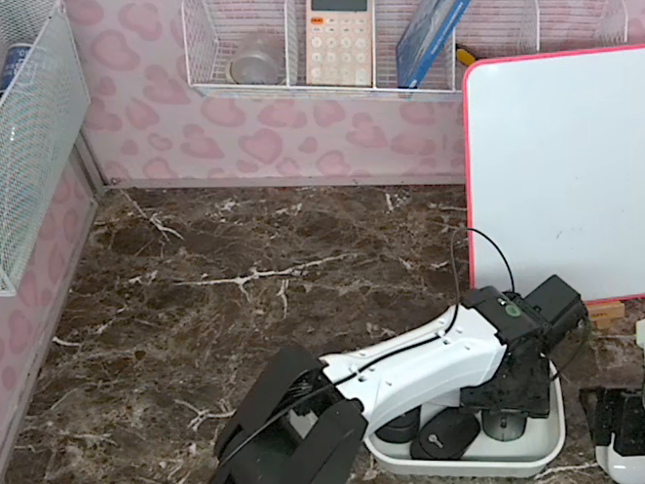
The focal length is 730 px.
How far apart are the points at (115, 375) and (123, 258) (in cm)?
21.3
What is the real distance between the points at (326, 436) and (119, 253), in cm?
74.5
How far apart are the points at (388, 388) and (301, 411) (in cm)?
7.8
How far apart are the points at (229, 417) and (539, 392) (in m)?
0.41
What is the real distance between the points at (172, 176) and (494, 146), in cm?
63.6
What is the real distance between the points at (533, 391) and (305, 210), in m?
0.53
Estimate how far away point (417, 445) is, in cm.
90.8
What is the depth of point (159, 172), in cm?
126.5
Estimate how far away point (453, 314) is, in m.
0.66
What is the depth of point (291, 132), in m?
1.20
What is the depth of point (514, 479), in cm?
90.0
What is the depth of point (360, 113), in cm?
117.5
